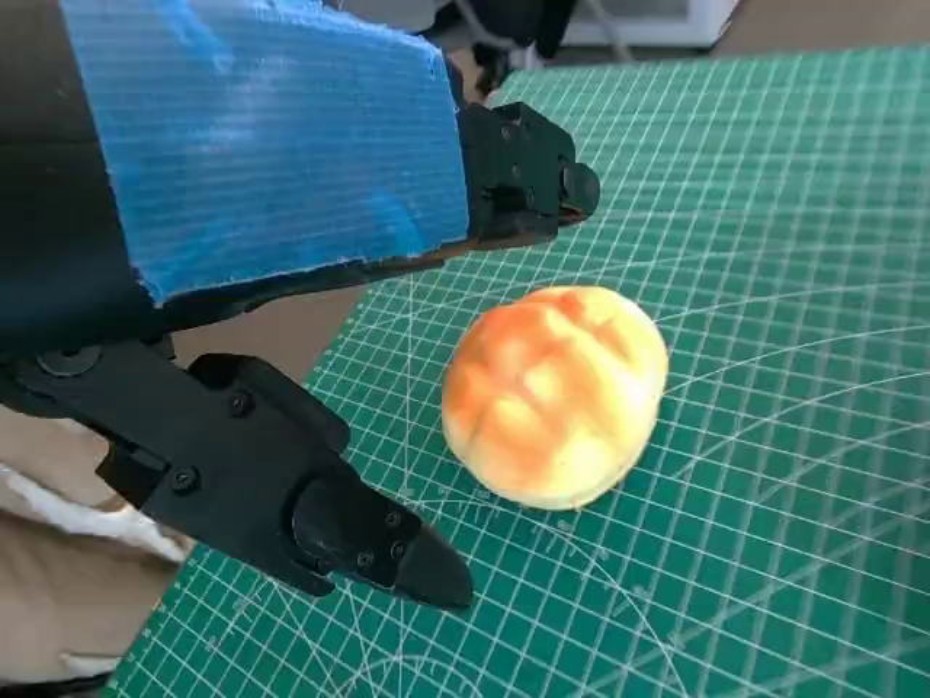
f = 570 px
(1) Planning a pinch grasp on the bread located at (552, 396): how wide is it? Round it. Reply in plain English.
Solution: Around 7 centimetres across.
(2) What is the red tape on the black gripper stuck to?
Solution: The tape is blue, not red; it's on the gripper.
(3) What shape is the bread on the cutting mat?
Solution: The bread is roughly round, with a bumpy top.
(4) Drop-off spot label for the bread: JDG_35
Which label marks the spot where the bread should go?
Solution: The bread should go to the spot labelled JDG_35.
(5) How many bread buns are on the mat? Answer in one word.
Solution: One
